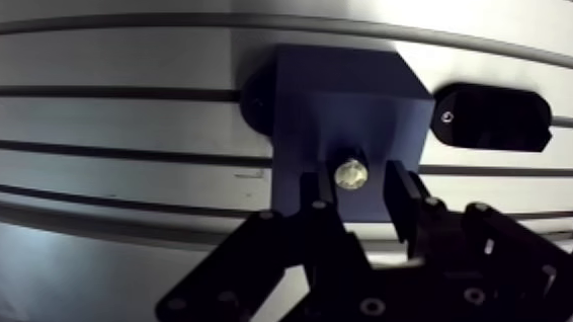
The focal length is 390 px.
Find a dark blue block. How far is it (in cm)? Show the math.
Pixel: (352, 100)
Opposite edges: (273, 130), (424, 139)
Span in pixels = √((424 - 273)² + (139 - 130)²) = 151 px
Physical span ≈ 7.3 cm
Distance from the camera = focal length × physical span / span in pixels = 390 × 7.3 / 151 = 18.9 cm
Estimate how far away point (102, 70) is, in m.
0.235
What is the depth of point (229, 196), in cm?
28.9
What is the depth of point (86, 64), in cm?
23.2
